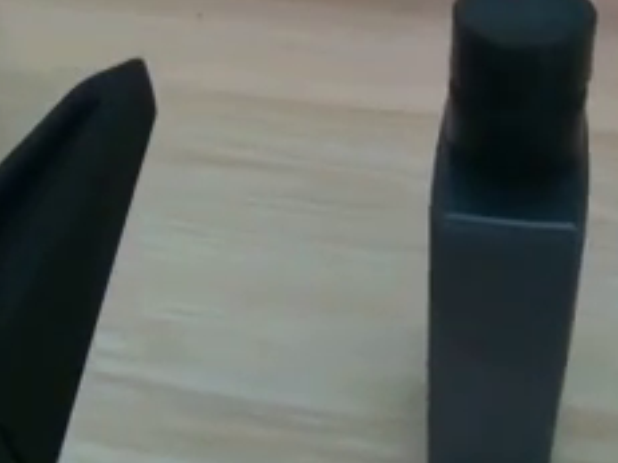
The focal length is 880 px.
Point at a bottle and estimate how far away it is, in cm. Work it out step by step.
Position in the image: (509, 309)
Edge pixels: (429, 216), (583, 228)
Span in pixels = sqrt((583 - 429)**2 + (228 - 216)**2) = 154 px
Real span ~ 3.3 cm
Distance from the camera = focal length * real span / span in pixels = 880 * 3.3 / 154 = 18.9 cm
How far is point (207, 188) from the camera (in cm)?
35.1
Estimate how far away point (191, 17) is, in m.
0.463
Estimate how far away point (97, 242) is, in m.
0.101
